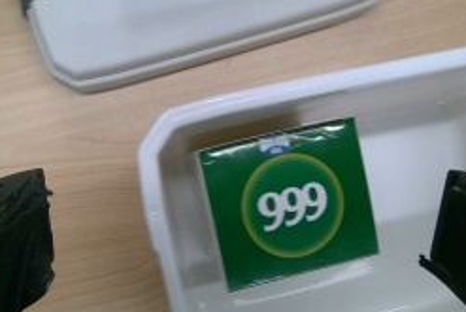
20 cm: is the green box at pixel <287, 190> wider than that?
No.
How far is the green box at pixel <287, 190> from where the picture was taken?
21.2 cm.
